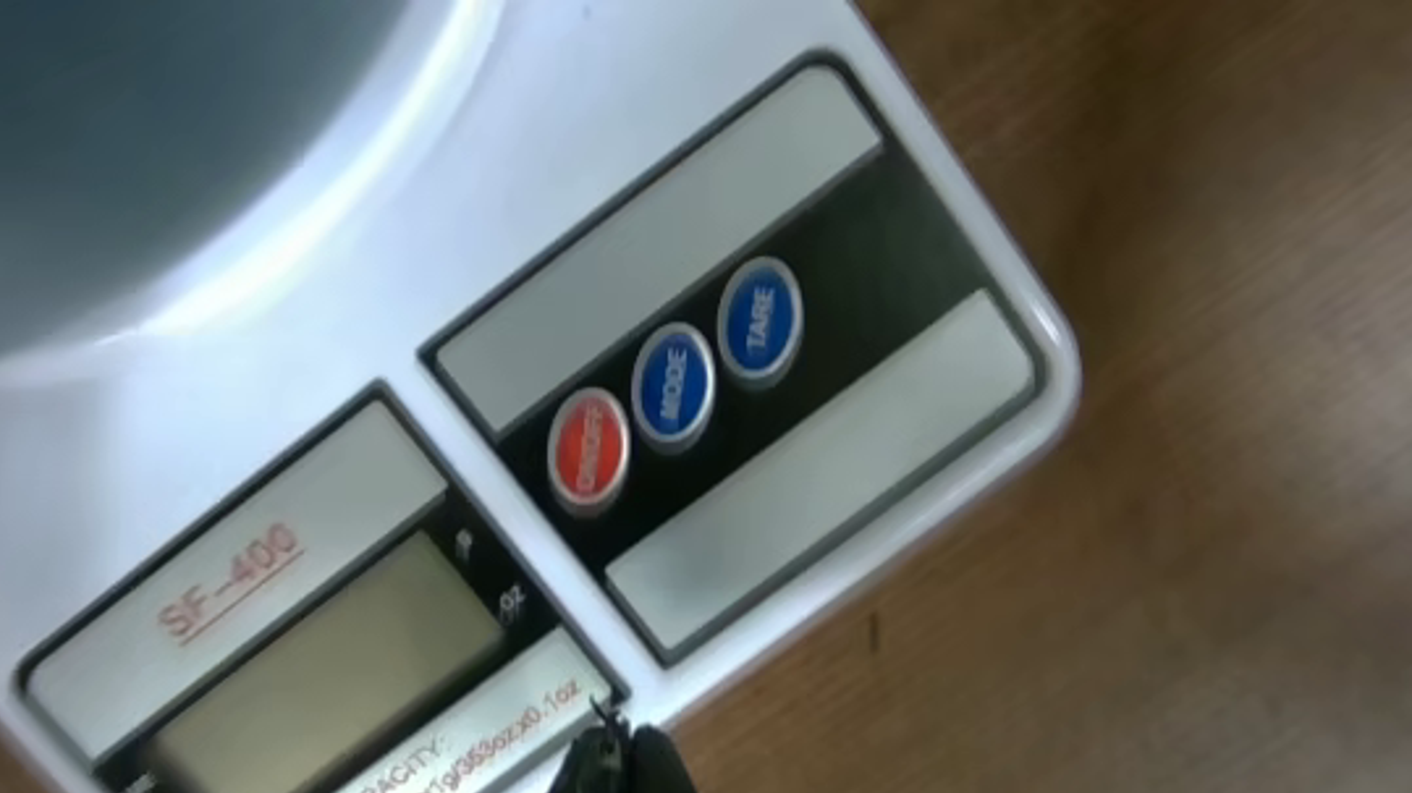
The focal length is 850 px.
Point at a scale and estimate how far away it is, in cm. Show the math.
Position in the image: (420, 509)
Opposite edges: (1, 735), (926, 119)
Size in the image = √((926 - 1)² + (735 - 119)²) = 1111 px
True size ≈ 15.4 cm
Distance = focal length · true size / size in the image = 850 · 15.4 / 1111 = 11.8 cm
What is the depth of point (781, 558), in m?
0.119
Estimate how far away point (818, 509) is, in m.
0.118
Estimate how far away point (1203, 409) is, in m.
0.130
